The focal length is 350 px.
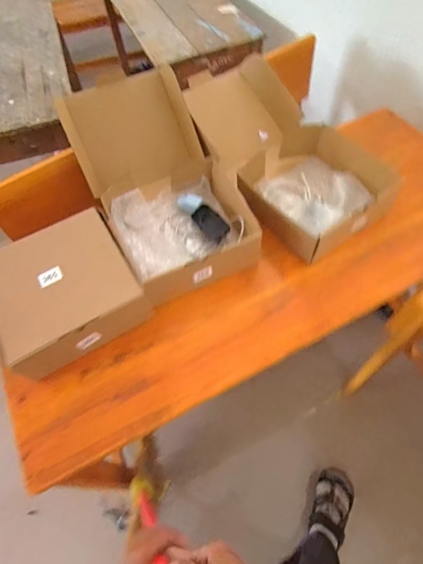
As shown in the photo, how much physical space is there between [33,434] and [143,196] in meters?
0.555

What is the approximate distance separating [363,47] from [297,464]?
1708 millimetres

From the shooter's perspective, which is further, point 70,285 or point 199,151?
point 199,151

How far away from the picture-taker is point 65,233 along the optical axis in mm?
709

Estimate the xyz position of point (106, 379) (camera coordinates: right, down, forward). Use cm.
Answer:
(-20.0, 18.6, 65.7)

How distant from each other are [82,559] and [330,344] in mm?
1254

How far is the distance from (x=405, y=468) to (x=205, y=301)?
3.954 feet

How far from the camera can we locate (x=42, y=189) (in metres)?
0.894

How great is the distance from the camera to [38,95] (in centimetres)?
120.5

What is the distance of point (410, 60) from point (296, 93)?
1.290 feet

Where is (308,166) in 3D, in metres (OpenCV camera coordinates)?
(0.249, -0.298, 0.891)

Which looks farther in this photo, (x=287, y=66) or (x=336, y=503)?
(x=287, y=66)

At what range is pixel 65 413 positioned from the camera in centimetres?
62.8

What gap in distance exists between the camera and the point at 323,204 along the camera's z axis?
2.620 feet

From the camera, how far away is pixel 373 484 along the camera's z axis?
1.419 metres

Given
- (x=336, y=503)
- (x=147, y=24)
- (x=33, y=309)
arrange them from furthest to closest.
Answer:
(x=147, y=24), (x=336, y=503), (x=33, y=309)

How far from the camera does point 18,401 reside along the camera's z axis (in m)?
0.639

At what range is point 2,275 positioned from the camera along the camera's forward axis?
26.37 inches

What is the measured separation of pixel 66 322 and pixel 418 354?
1.274 meters

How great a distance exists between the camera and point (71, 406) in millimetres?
634

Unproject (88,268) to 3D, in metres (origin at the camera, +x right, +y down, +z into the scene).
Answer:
(-0.237, -0.027, 0.667)

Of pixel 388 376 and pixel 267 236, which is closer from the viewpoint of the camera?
pixel 267 236

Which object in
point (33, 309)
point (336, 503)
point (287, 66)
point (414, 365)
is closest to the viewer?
point (33, 309)
